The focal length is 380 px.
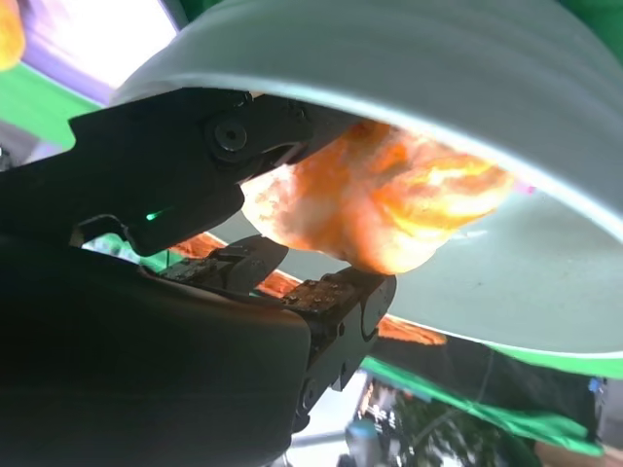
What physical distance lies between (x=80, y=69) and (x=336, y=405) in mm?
1954

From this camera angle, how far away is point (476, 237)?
20.6 cm

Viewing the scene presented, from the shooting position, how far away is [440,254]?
0.221m

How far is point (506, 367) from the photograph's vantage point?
952mm

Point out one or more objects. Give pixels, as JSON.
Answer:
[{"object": "bread", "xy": [388, 203]}]

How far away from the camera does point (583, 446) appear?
0.981 m

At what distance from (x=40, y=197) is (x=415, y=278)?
0.197m

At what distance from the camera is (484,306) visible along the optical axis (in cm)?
19.8

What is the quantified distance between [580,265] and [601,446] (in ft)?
3.807

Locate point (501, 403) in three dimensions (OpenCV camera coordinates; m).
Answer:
(0.466, 0.430, 0.943)

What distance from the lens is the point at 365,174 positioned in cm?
11.1

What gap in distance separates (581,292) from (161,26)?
231 millimetres

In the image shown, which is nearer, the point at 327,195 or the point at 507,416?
the point at 327,195

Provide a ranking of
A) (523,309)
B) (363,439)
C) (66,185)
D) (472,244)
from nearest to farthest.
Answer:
(66,185), (523,309), (472,244), (363,439)

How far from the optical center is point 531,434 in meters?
0.987

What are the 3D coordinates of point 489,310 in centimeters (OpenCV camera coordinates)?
(8.9, 4.1, 19.5)

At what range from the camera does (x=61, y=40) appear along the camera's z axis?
24.0 centimetres

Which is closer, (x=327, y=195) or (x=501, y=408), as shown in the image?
(x=327, y=195)
